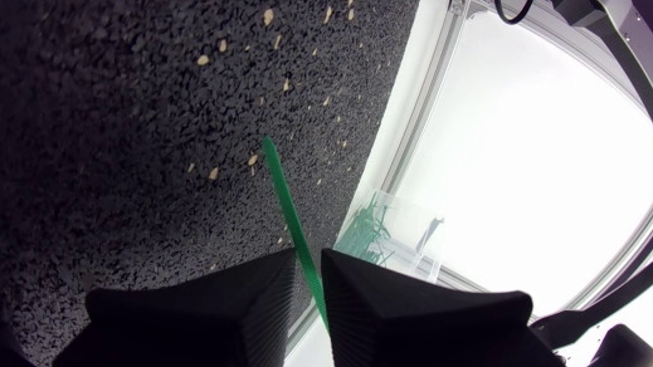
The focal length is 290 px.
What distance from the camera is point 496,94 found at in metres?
0.531

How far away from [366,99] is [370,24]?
71mm

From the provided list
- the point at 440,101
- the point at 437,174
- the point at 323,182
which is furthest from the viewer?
the point at 437,174

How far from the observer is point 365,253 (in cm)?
45.0

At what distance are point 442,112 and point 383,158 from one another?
0.724ft

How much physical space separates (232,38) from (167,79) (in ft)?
0.076

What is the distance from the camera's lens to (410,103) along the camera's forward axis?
20.89 inches

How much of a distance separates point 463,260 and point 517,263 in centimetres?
17.0

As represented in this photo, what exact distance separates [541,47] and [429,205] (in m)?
0.497

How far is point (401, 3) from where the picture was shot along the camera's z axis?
0.178 meters

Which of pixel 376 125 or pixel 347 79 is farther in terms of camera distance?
pixel 376 125

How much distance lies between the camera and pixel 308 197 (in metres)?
0.202

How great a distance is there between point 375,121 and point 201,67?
221mm

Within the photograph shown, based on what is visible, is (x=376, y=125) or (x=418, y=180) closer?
(x=376, y=125)

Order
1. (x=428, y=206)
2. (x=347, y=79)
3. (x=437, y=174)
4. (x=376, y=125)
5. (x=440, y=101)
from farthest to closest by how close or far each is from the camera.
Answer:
(x=428, y=206), (x=437, y=174), (x=440, y=101), (x=376, y=125), (x=347, y=79)

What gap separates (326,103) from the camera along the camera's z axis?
0.497 feet

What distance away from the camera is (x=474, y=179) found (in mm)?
640

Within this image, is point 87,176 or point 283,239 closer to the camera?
point 87,176

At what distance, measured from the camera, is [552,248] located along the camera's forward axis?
1.923 ft

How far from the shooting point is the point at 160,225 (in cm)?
8.1

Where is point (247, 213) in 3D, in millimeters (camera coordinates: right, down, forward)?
(-38, 14, 132)

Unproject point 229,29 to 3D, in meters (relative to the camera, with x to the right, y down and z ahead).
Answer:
(-0.027, -0.043, 0.068)

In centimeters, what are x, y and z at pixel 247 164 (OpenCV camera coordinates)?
(-3.2, -0.8, 11.2)
